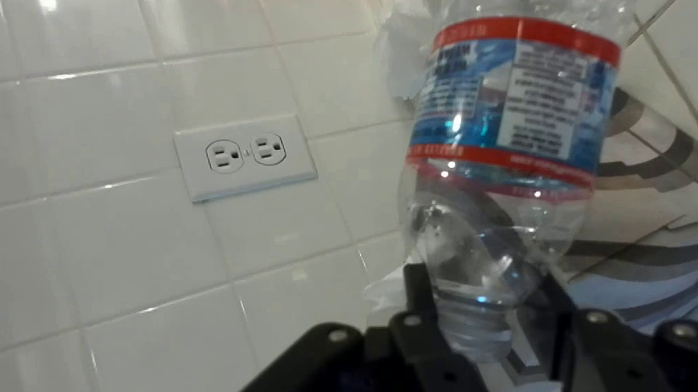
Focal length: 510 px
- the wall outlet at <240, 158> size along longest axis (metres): 0.109
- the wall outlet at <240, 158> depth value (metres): 0.444
